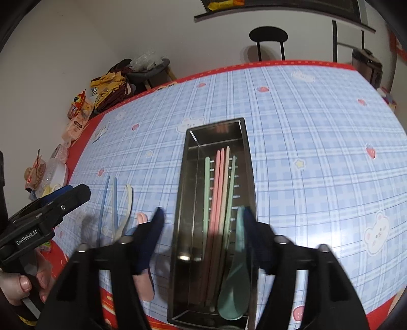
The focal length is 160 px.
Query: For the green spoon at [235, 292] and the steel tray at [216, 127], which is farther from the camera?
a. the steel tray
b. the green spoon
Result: a
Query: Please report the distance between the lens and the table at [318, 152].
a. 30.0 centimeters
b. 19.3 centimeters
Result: b
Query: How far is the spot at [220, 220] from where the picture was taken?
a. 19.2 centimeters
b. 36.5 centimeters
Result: a
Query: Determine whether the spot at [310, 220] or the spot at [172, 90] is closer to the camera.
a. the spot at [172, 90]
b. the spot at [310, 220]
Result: b
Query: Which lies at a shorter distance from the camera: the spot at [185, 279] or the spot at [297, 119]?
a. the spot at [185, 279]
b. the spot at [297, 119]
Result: a
